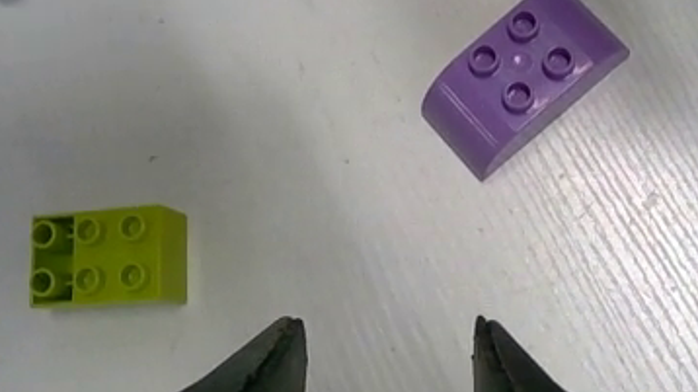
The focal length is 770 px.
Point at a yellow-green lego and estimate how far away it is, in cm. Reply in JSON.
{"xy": [104, 256], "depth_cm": 25.0}
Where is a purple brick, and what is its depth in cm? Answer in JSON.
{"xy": [525, 71], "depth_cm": 23.3}
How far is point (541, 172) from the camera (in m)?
0.248
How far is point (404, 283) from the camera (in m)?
0.251
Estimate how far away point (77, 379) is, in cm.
26.6
